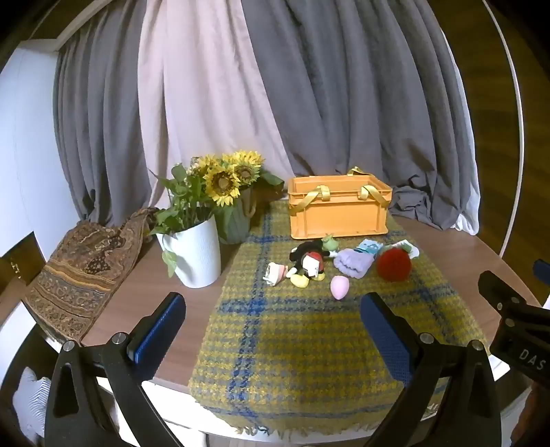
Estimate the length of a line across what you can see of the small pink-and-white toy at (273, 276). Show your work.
Actual span ≈ 4.8 cm
Opposite edges: (270, 285), (279, 264)
Apparent span = √((279 - 270)² + (285 - 264)²) = 23 px
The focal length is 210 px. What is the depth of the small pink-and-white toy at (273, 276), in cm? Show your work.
Distance from the camera = focal length · actual span / apparent span = 210 · 4.8 / 23 = 43.8 cm
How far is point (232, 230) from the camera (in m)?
0.60
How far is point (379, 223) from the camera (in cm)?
54.9
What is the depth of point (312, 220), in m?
0.57
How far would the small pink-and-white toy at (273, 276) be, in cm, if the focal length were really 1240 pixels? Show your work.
Distance from the camera = focal length · actual span / apparent span = 1240 · 4.8 / 23 = 258.8 cm
